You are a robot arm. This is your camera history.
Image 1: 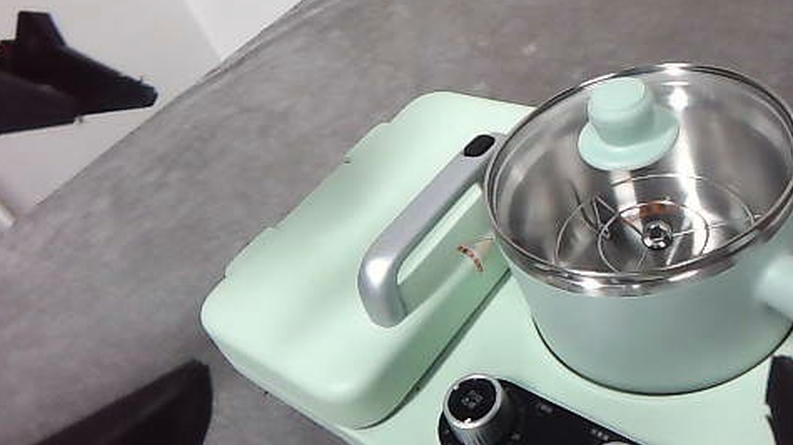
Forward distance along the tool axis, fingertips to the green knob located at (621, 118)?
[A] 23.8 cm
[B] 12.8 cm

[A]

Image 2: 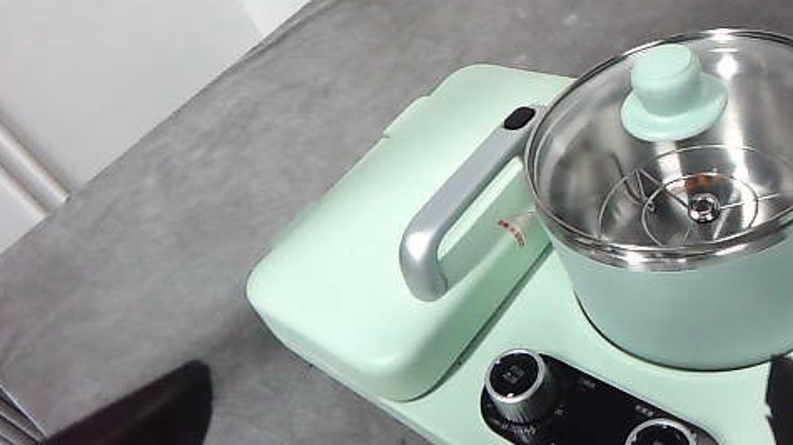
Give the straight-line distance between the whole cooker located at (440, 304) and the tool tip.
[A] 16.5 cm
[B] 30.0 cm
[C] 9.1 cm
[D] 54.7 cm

[B]

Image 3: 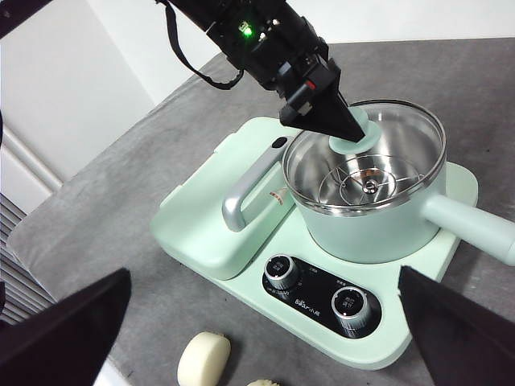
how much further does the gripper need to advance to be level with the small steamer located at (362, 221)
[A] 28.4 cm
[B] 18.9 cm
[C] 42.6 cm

[B]

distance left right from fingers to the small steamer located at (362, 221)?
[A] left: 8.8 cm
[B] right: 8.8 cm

[B]

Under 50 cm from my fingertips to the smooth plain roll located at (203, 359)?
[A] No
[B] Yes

[B]

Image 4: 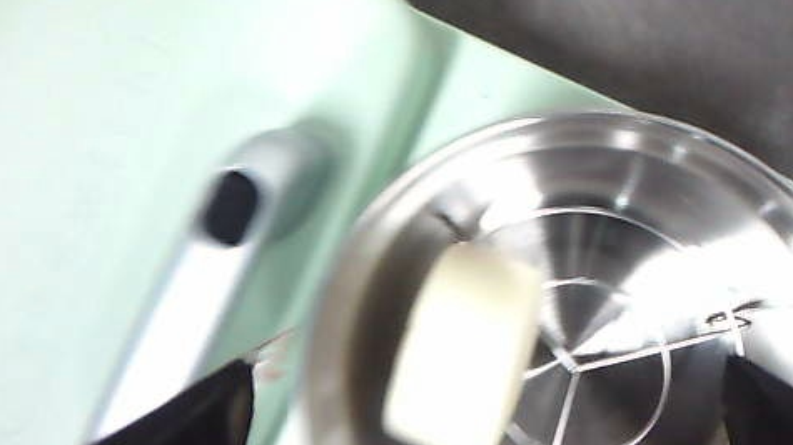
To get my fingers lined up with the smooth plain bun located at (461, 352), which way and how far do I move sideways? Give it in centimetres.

left: 0.8 cm

